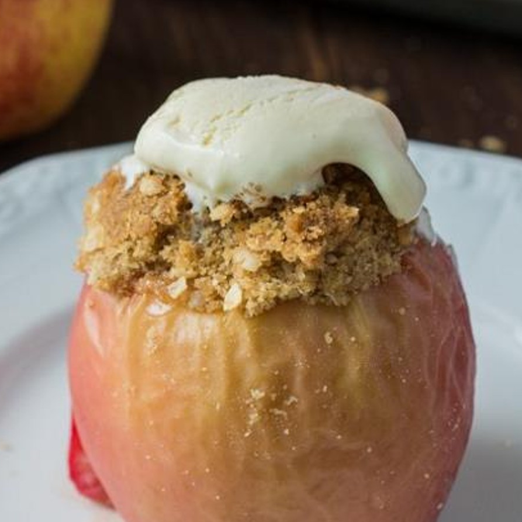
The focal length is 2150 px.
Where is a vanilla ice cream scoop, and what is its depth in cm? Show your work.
Location: (277, 140)
Endpoints: (142, 130), (406, 152)
Size in pixels = sqrt((406 - 142)^2 + (152 - 130)^2) = 265 px
Real size: about 4.8 cm
Depth = focal length * real size / size in pixels = 2150 * 4.8 / 265 = 38.9 cm
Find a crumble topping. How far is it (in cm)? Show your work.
Location: (239, 244)
Endpoints: (81, 242), (412, 242)
Size in pixels = 412 - 81 = 331 px
Real size: about 6.1 cm
Depth = focal length * real size / size in pixels = 2150 * 6.1 / 331 = 39.6 cm
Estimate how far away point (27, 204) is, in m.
0.51
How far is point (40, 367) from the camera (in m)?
0.47
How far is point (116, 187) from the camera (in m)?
0.41
